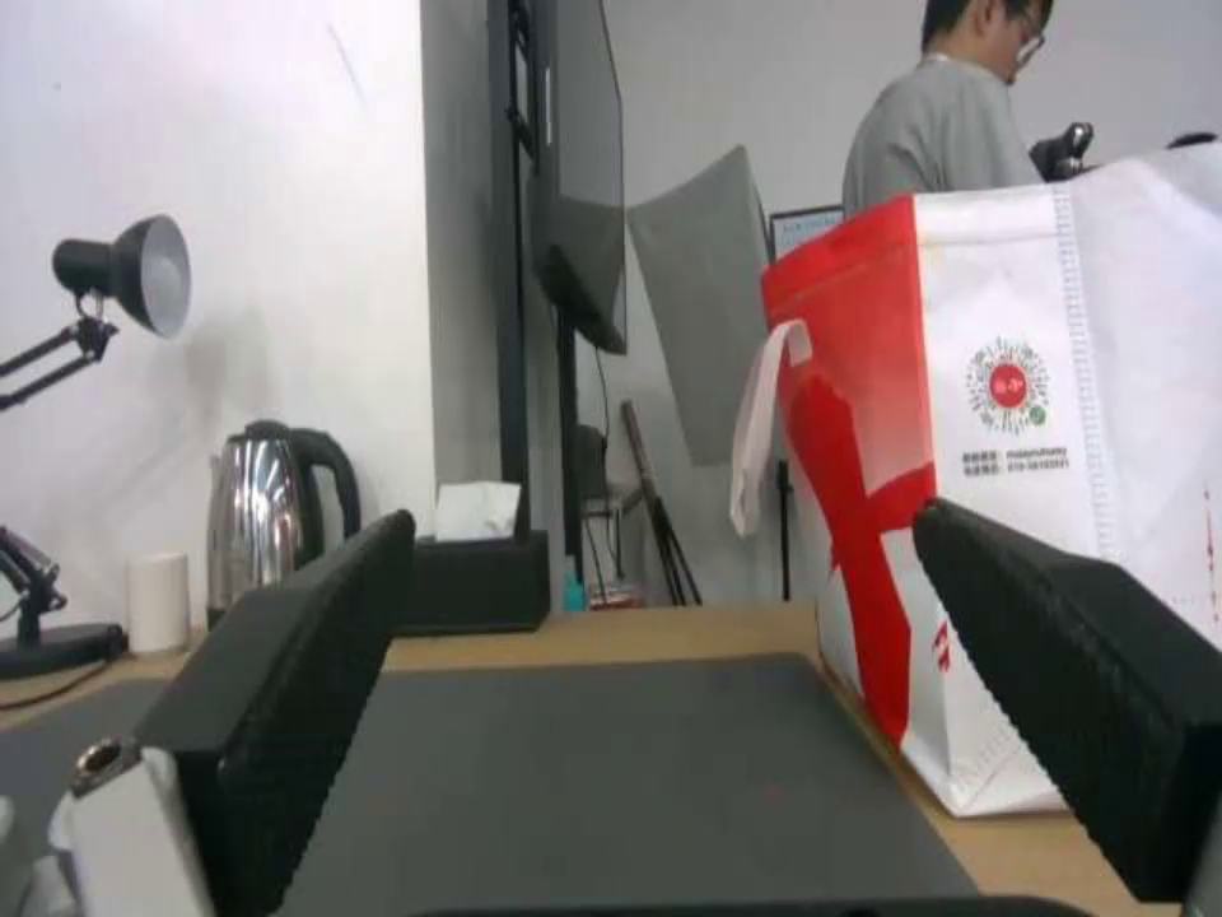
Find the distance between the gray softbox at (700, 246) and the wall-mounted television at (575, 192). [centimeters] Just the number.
82.7
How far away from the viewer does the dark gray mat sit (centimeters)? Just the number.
42.6
